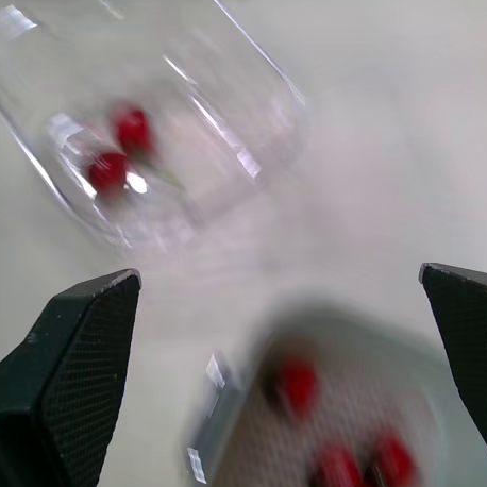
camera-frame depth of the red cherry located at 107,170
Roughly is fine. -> About 28 cm.
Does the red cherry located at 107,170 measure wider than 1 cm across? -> yes
